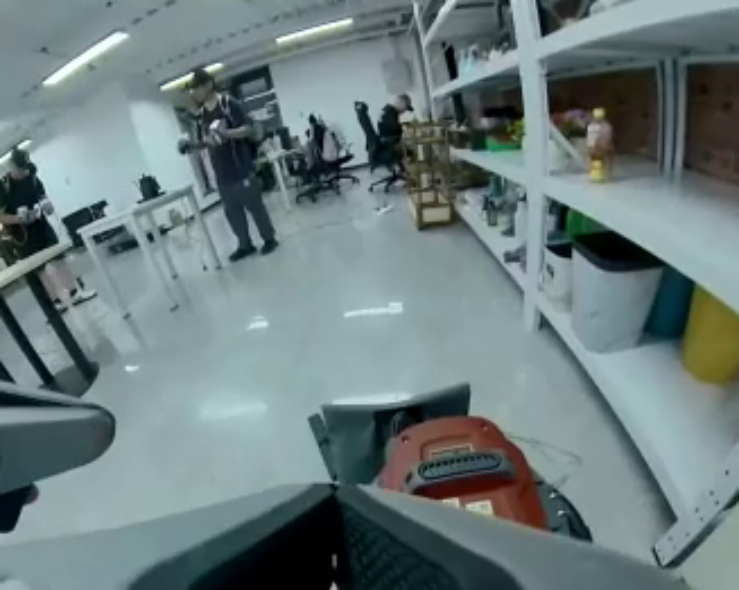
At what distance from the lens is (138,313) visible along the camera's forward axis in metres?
2.253

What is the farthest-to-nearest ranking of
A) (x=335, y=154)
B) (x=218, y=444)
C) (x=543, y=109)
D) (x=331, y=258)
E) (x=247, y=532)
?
(x=335, y=154) > (x=331, y=258) > (x=218, y=444) > (x=543, y=109) > (x=247, y=532)

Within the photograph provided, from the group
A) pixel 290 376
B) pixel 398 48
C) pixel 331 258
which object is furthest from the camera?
pixel 398 48

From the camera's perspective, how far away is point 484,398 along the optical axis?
41.94 inches

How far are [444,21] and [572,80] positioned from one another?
82.6cm

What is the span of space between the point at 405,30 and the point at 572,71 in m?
5.120

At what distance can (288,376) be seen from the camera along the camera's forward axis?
134.0 centimetres

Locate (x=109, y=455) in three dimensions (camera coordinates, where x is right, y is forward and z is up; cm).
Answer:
(-101.6, 103.6, -63.0)

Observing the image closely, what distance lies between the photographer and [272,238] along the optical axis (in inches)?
116.58

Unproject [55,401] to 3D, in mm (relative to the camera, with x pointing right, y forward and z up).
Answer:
(-151, 121, -50)

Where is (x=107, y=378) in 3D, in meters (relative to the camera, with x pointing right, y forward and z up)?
(-1.428, 1.518, -0.450)

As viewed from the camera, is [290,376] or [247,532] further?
[290,376]

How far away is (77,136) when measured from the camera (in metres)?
4.028

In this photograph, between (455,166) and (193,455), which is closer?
(193,455)

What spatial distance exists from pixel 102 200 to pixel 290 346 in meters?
5.182

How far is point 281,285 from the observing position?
219.3 centimetres

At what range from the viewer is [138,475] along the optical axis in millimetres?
944

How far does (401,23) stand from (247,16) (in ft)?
8.764

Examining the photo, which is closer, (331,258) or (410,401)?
(410,401)

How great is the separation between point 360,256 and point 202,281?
1.327 meters

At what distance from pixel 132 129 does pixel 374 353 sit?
16.993 feet

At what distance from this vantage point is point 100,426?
0.410 feet

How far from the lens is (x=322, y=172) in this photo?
4.607 meters
